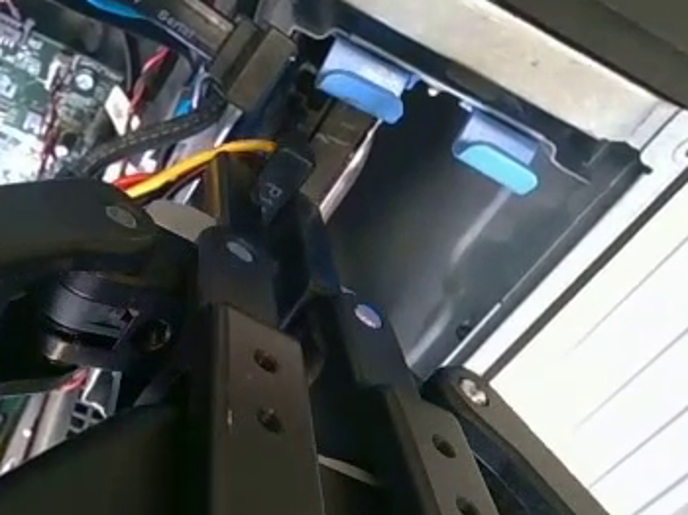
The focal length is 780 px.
Query: Could you check which is nearer to the camera, pixel (574, 28) or pixel (423, 423)?
Result: pixel (423, 423)
Query: Does the camera see pixel (494, 315) at a greater distance than pixel (313, 268)? Reply YES or NO.
Result: YES
Query: how far away is pixel (303, 71) from the camera in this shot
In inches, please. Leave out the unit.
Result: 6.0
Query: Can you see whether pixel (612, 460) or pixel (280, 40) is farther from the camera?
Result: pixel (612, 460)
